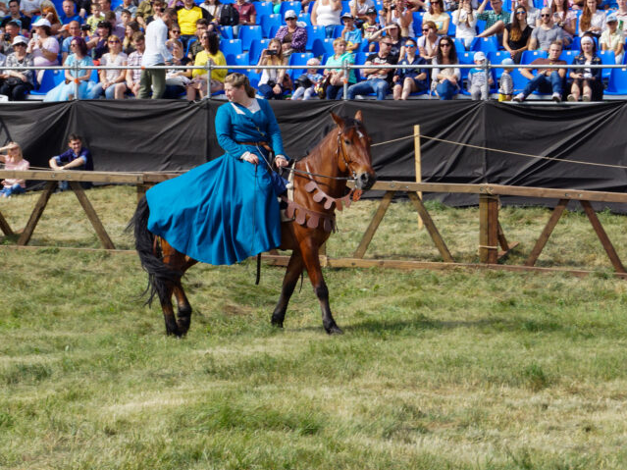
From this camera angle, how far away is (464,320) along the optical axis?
12.3 meters

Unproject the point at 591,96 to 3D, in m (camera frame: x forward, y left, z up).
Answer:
(18.93, -4.54, 2.26)

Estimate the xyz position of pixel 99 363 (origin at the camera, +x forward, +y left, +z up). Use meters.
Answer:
(10.03, 1.82, -1.10)

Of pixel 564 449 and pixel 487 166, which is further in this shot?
pixel 487 166

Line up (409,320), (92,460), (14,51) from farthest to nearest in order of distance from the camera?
(14,51) > (409,320) > (92,460)

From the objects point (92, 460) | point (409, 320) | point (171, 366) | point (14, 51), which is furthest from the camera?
point (14, 51)

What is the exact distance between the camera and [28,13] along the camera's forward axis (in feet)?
85.6

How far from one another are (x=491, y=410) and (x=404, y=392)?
834mm

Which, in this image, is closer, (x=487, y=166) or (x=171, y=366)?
(x=171, y=366)

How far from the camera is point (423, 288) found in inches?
579

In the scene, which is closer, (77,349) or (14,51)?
(77,349)

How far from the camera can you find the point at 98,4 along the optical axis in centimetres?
2493

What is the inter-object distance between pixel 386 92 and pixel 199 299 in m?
7.78

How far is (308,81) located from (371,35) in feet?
4.94

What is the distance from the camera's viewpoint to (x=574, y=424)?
306 inches

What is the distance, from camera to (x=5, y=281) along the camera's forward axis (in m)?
14.8

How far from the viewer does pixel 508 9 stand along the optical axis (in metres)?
23.1

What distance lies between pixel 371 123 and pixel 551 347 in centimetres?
1003

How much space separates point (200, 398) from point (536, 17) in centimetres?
1494

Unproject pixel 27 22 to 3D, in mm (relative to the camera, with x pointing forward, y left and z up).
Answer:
(25774, 6260, 4673)

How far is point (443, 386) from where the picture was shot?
9.01 meters

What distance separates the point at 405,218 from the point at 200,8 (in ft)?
24.9

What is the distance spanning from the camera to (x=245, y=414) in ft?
25.6
